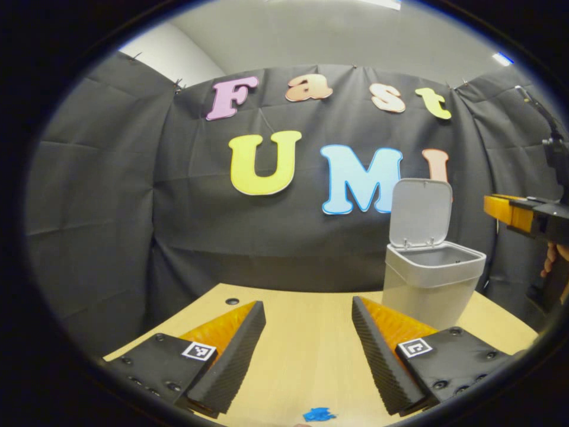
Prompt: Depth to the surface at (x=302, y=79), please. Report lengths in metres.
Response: 0.855 metres

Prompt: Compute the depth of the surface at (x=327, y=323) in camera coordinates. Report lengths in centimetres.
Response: 52.4 centimetres

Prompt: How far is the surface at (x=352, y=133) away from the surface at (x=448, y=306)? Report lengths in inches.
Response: 35.5 inches

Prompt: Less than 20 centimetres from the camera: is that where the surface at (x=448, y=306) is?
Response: no

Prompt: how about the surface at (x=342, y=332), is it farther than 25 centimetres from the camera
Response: yes

